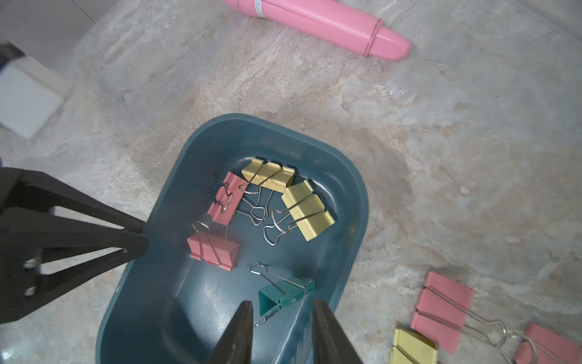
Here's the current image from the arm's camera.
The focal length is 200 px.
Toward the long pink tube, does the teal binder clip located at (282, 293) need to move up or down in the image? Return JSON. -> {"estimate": "up"}
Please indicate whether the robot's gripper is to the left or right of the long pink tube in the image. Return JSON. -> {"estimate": "left"}
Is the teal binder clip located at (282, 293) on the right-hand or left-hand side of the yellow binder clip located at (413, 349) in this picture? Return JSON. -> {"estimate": "left"}
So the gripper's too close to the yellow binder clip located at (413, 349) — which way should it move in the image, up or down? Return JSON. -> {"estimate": "up"}
